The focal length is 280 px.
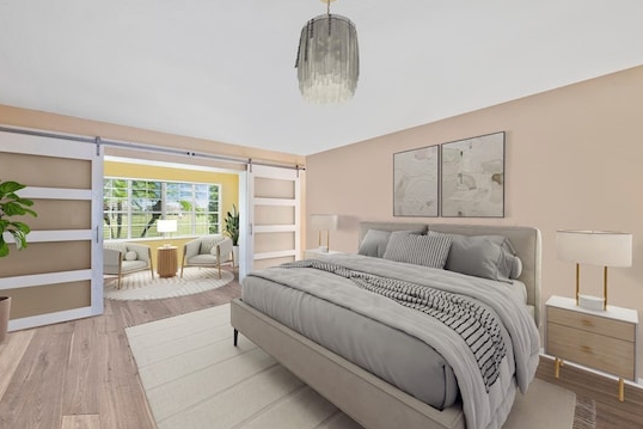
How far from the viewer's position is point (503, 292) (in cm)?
211

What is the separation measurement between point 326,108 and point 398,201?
1.56 meters

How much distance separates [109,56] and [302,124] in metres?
2.08

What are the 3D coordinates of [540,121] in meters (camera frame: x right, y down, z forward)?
(2.03, -0.86, 2.75)

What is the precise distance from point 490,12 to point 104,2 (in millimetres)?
2164

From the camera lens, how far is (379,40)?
1918mm

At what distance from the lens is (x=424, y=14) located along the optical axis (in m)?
1.68

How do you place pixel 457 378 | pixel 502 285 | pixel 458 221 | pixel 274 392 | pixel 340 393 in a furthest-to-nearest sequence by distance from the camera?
pixel 458 221 → pixel 502 285 → pixel 274 392 → pixel 340 393 → pixel 457 378

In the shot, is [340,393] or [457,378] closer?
[457,378]

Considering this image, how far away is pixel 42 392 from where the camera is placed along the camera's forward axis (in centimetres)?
186

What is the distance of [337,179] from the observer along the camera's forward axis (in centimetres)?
485

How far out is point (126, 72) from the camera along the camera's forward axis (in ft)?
7.53

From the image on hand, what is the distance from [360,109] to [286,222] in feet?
9.85

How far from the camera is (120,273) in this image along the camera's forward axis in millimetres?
4469

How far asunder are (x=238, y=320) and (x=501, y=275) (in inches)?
94.9

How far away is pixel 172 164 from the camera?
4.48 m

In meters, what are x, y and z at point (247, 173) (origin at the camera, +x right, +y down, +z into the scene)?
(-1.29, -0.70, 4.89)

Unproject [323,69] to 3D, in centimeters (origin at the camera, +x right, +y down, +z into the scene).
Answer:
(0, -65, 128)

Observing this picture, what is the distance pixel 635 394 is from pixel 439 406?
6.56ft

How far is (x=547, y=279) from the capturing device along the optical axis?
2714 millimetres

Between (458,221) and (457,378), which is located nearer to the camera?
(457,378)

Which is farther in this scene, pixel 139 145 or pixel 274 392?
pixel 139 145

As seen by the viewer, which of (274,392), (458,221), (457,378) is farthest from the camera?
(458,221)
